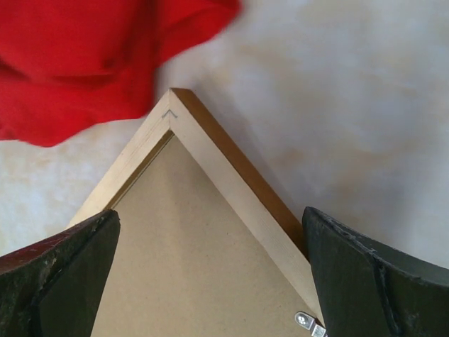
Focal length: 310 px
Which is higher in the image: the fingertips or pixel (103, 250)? the fingertips
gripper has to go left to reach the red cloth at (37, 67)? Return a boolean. true
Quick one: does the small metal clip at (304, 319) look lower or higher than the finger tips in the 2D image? lower
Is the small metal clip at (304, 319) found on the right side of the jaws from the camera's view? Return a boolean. true
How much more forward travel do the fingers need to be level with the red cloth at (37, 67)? 0.071 metres
